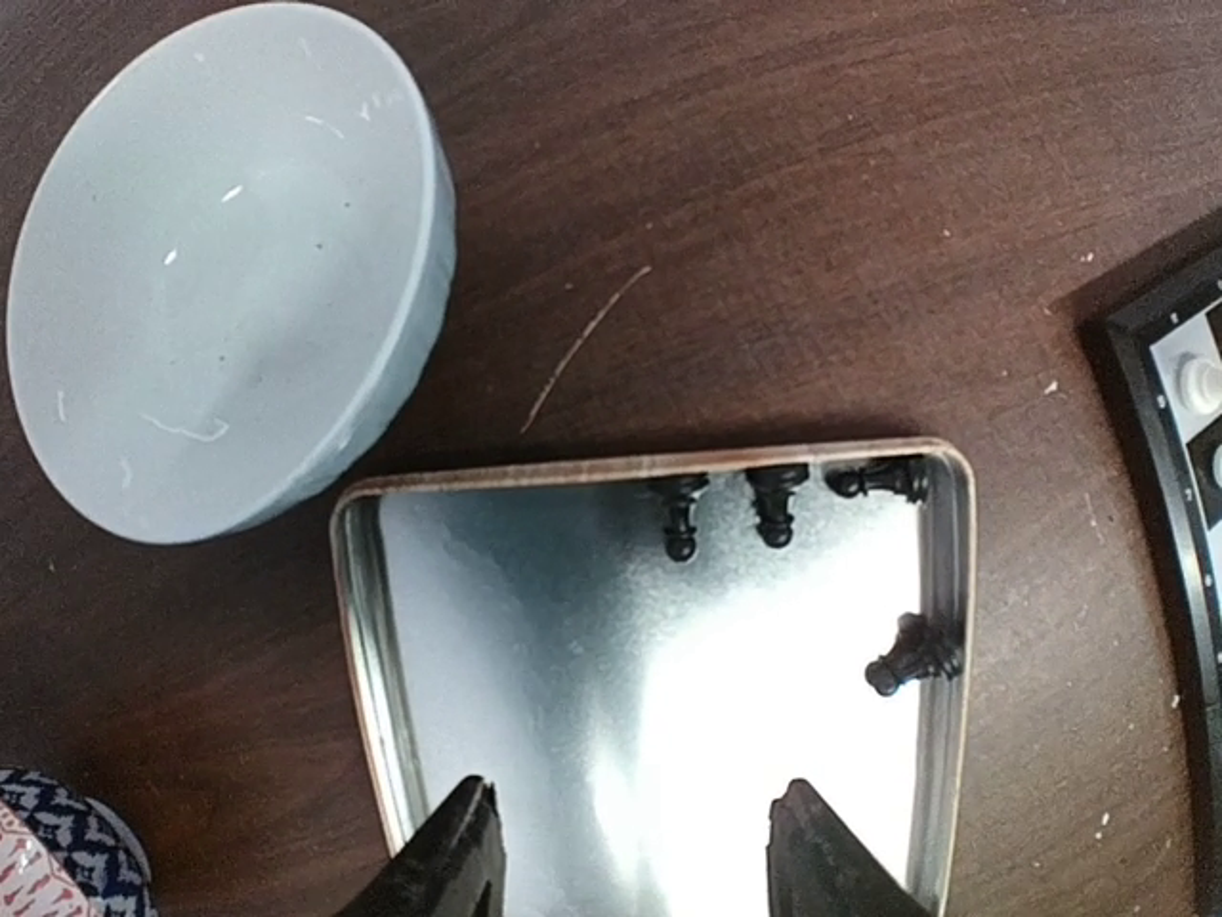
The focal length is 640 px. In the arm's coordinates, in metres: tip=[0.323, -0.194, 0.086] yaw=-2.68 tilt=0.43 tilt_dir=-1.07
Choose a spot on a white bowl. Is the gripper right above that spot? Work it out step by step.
White bowl: at (235, 262)
Where the gripper would land: (640, 673)
Error right in the image ≈ -0.109 m
Error up in the image ≈ 0.111 m
Image right, in the arm's axes = (cos(yaw), sin(yaw)) = (cos(-2.68), sin(-2.68)) = (-0.895, -0.445)
Image up, in the arm's axes = (-sin(yaw), cos(yaw)) = (0.445, -0.895)
Move = error right · image right + error up · image up = -0.109 · (-0.895, -0.445) + 0.111 · (0.445, -0.895) = (0.147, -0.051) m
Goal = tip + move = (0.323, -0.194) + (0.147, -0.051) = (0.470, -0.245) m
Length of the move = √(0.147² + (-0.051)²) = 0.156 m
Lined up (within 0.02 m)? 0.156 ≥ 0.02, so no
